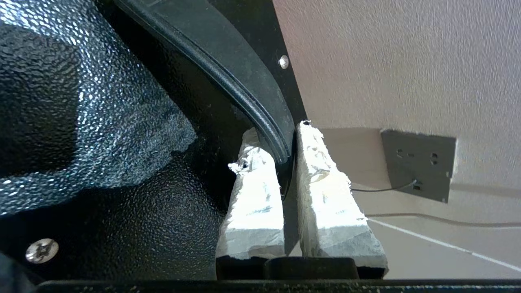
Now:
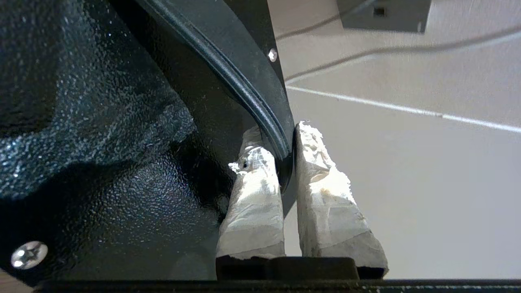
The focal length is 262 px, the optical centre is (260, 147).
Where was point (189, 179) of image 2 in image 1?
moved
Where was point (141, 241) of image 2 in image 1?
out of view
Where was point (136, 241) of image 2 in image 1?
out of view
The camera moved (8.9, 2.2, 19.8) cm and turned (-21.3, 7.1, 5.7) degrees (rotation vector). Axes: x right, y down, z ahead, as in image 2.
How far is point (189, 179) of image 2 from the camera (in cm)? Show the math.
In image 1: it moved, so can't triangulate
Depth ≈ 13.4 cm
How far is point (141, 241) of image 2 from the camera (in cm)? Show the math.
In image 1: out of view, so can't triangulate
Depth ≈ 12.1 cm
